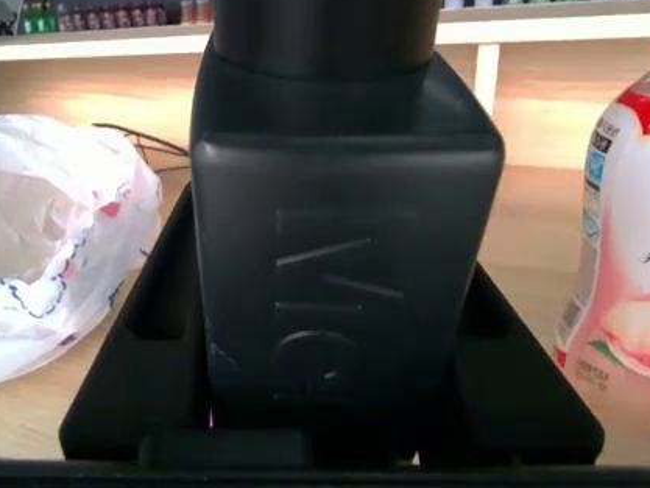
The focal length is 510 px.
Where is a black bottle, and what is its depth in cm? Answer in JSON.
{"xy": [348, 142], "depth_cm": 5.6}
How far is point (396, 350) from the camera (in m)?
0.07
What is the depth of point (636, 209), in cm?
23.0
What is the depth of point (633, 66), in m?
0.49
